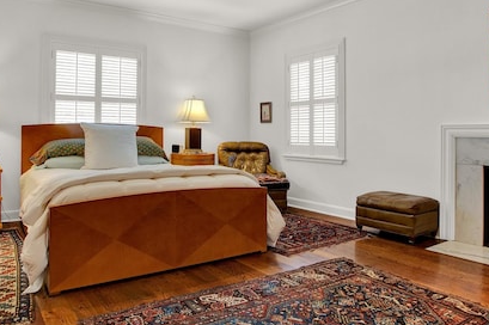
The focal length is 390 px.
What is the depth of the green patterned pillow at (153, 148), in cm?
457.4
